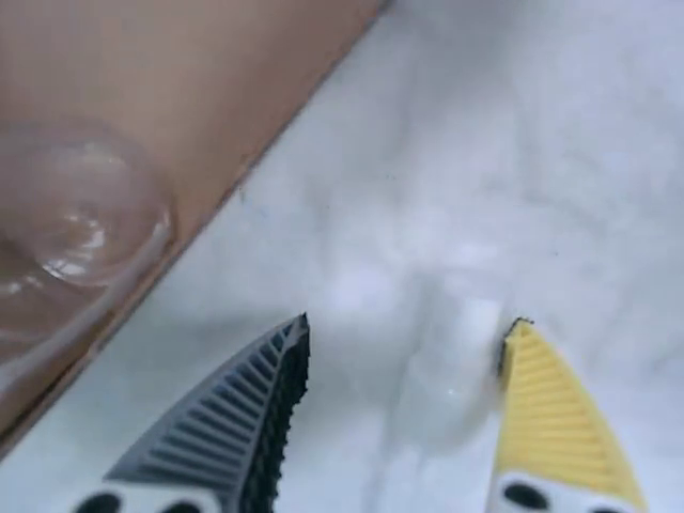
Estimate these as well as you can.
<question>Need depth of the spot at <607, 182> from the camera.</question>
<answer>around 11.5 cm</answer>
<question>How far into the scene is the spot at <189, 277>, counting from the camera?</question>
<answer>around 13.3 cm</answer>
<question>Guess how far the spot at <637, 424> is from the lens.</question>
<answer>around 13.7 cm</answer>
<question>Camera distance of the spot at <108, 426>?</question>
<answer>around 14.8 cm</answer>
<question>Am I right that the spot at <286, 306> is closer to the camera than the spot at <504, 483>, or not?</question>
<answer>nope</answer>
